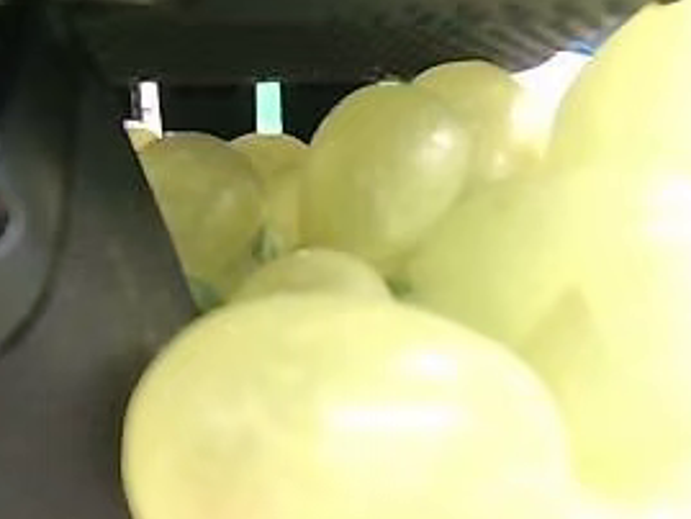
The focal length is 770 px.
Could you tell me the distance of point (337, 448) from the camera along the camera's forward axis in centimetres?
5.3

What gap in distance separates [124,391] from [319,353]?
19 mm

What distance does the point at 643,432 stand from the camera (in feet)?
0.222

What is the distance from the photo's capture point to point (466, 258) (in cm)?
7.7

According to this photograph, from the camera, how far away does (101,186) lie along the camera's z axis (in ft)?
0.203

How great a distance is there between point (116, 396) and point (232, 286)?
0.106ft

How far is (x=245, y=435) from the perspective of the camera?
0.180 ft

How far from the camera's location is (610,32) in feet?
0.266

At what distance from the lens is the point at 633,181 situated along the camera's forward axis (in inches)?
2.83

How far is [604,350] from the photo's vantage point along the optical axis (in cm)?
6.8

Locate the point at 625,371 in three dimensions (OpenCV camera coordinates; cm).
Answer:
(2.3, 0.9, 6.8)

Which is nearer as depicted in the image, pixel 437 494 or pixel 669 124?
pixel 437 494

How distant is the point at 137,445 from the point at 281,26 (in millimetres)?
43

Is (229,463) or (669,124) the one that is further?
(669,124)

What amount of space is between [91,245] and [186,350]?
1.2cm

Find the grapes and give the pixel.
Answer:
(355, 453)

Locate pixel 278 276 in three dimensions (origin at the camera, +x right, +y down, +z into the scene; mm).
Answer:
(-7, 2, 80)
